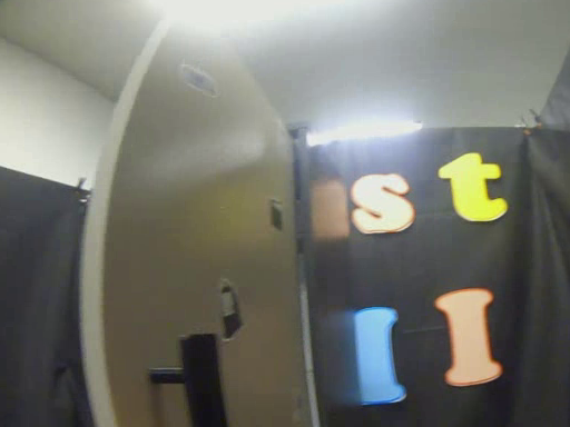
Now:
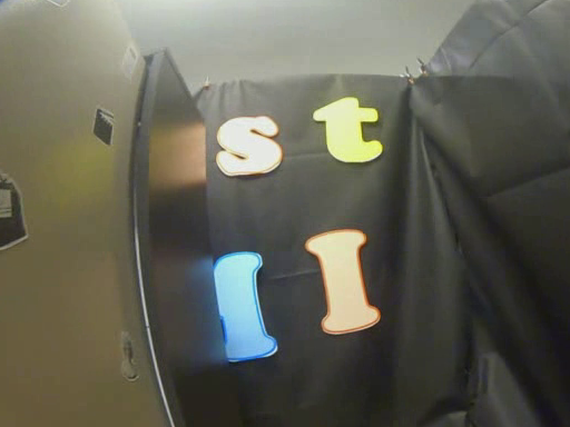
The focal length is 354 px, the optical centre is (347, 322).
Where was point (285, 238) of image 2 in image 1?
[417, 295]
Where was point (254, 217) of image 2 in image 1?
[390, 274]
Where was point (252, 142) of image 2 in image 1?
[384, 200]
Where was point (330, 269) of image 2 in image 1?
[457, 326]
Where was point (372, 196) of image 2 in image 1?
[498, 255]
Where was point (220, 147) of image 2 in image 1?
[356, 204]
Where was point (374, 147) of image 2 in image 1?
[499, 205]
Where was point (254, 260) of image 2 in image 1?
[389, 315]
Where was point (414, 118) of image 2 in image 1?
[534, 172]
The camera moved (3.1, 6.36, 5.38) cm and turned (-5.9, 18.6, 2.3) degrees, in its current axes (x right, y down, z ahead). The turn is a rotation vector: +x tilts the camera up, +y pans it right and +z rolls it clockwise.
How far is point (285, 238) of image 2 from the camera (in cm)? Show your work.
Match in image 1: (417, 295)
Lens distortion: too large to triangulate
Depth ≈ 89.7 cm
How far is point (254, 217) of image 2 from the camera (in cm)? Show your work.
Match in image 1: (390, 274)
Lens distortion: too large to triangulate
Depth ≈ 87.3 cm
